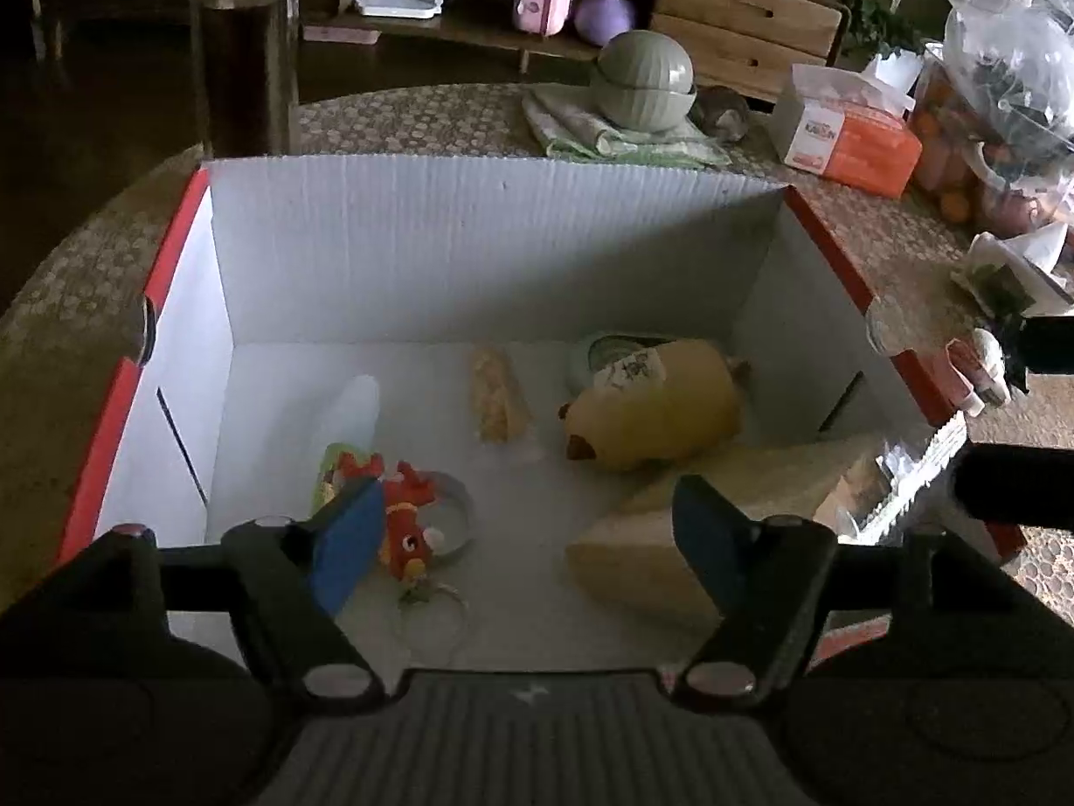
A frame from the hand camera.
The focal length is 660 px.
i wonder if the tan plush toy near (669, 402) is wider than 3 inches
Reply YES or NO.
NO.
